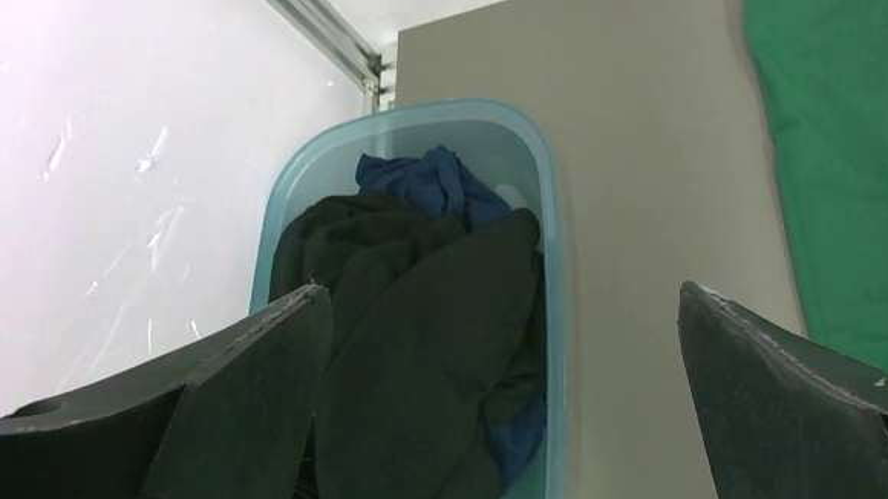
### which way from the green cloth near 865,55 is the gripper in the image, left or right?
left

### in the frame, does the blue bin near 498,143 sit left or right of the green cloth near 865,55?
left

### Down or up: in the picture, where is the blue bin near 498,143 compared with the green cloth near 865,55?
down

